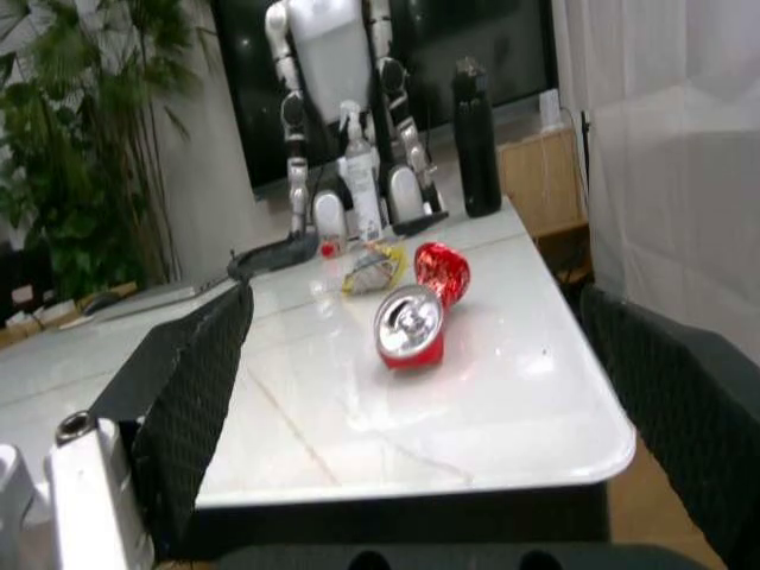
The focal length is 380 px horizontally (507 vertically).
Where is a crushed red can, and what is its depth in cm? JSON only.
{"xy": [416, 316], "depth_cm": 29.0}
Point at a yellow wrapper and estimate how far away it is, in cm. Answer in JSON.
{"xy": [371, 268], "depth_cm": 47.8}
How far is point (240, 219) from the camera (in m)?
2.86
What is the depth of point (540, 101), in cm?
211.8
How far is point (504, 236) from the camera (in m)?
0.56
